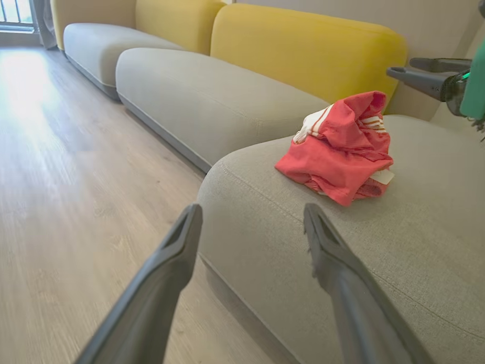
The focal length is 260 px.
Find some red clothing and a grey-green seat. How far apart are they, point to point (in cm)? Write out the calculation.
Red clothing: pixel (340, 152), depth: about 40.0 cm
Grey-green seat: pixel (423, 226), depth: about 39.0 cm
Difference in the image plane: about 17.2 cm
Depth difference = 40.0 - 39.0 = 1.0 cm
Distance = sqrt(difference in the image plane^2 + depth difference^2) = sqrt(17.2^2 + 1.0^2) = 17.2 cm
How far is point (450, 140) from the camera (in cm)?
87.7
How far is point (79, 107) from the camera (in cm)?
147.6
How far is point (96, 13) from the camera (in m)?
2.207
